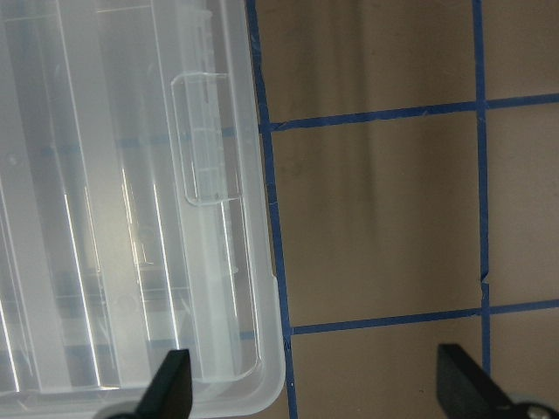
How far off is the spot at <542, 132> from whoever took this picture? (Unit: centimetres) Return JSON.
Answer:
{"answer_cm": 44.9}
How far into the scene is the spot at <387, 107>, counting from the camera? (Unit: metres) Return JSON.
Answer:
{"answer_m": 0.444}
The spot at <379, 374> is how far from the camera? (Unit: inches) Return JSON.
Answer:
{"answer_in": 19.4}
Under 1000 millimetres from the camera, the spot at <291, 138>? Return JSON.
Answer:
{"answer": true}
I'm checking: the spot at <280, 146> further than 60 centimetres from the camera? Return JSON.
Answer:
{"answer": false}
